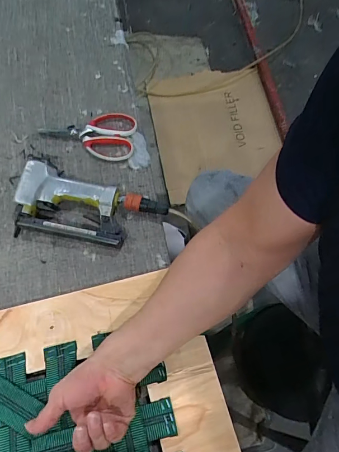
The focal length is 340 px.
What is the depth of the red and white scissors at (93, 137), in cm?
65.5
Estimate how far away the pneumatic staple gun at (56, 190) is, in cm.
57.9
